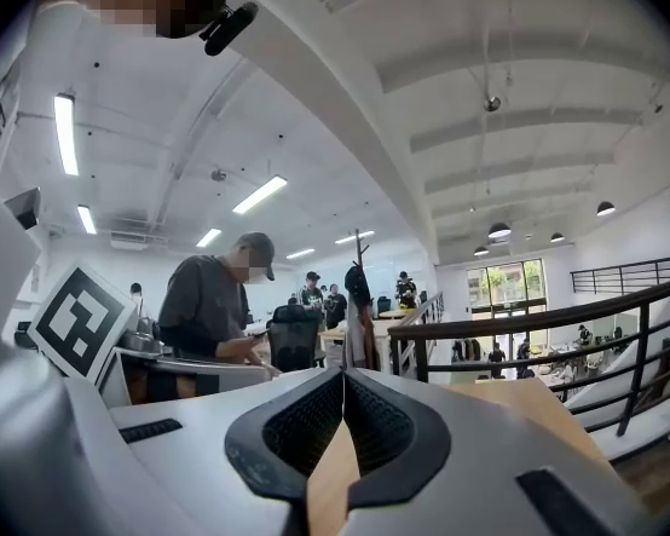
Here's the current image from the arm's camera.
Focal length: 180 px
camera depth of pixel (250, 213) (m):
4.23
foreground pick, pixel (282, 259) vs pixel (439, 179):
pixel (439, 179)
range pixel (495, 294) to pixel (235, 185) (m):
7.70
